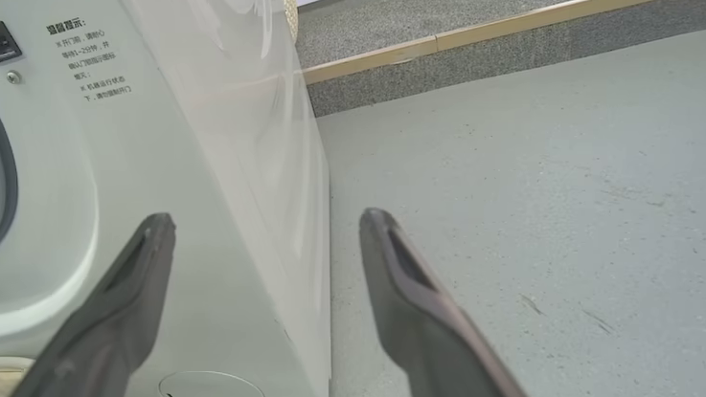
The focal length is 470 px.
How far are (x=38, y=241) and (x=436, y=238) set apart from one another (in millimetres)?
525

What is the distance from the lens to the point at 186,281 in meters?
0.36

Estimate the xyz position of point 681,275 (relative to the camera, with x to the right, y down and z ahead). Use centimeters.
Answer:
(37.4, 8.8, 61.9)

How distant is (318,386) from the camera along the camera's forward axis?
49.0 cm

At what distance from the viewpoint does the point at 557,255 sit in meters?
0.67

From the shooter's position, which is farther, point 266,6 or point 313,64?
point 313,64

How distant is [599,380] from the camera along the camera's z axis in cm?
54.5

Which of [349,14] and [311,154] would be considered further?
[349,14]

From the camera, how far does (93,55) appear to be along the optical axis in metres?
0.23

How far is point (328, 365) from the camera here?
554 mm

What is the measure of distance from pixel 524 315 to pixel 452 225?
0.555 feet

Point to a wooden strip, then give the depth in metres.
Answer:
(566, 9), 0.920 metres

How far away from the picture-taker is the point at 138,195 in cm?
29.8

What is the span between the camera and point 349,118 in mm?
1005

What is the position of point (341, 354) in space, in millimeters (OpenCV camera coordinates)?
(-17, 191, 603)

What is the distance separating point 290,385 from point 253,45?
0.33 m

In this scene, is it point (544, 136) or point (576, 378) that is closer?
point (576, 378)

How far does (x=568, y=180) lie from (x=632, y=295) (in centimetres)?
20.6
